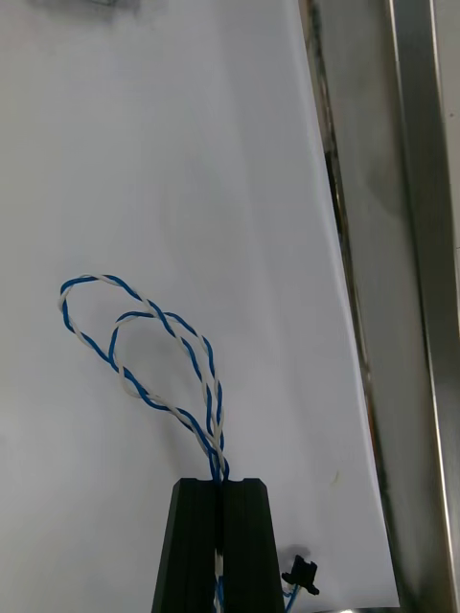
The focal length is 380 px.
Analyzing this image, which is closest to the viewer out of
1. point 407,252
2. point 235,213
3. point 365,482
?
point 407,252

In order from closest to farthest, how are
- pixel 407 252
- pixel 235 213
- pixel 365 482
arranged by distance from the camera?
pixel 407 252, pixel 235 213, pixel 365 482

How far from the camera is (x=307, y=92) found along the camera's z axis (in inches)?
4.64

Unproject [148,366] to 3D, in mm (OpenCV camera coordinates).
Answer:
(-26, 21, 134)

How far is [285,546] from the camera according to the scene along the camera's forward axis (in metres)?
0.154

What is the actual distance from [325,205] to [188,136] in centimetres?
5.0

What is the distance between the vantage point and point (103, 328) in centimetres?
13.1

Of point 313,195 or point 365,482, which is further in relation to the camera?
point 365,482

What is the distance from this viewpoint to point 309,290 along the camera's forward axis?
0.432 ft

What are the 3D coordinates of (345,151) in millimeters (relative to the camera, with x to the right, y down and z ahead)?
(38, -48, 117)

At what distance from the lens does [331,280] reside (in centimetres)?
13.1

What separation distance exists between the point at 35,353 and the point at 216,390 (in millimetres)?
65

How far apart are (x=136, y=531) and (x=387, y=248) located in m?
0.140

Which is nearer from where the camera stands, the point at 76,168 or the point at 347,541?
the point at 76,168

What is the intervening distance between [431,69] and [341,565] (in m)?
0.179

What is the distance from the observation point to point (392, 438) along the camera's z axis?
0.445 ft

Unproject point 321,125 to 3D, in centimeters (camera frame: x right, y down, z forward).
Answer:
(3.2, -5.7, 12.0)

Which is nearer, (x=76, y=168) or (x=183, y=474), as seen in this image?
(x=76, y=168)

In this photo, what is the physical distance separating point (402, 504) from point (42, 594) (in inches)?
5.82

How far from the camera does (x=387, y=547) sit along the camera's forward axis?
155mm

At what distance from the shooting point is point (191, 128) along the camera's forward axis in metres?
0.119

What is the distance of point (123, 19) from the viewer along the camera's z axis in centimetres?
11.1

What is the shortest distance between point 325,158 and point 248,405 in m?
0.090
